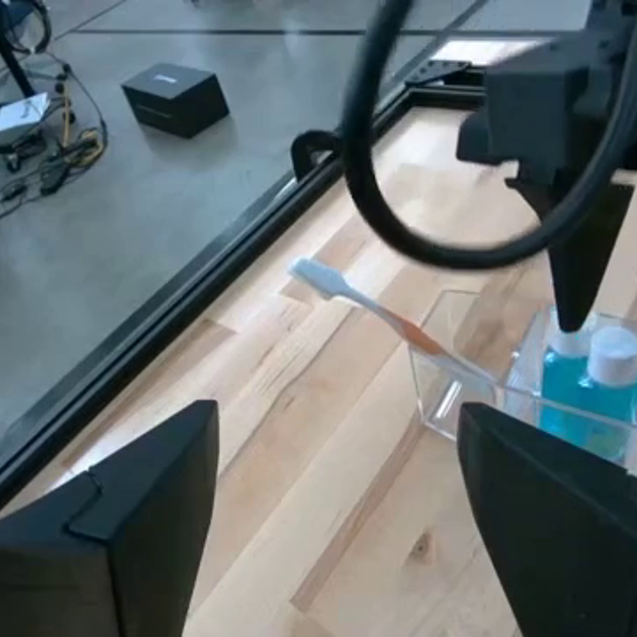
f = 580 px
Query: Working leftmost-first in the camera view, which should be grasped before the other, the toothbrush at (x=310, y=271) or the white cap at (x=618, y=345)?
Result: The toothbrush.
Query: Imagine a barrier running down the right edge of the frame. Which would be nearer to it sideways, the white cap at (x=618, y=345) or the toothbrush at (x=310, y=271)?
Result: The white cap.
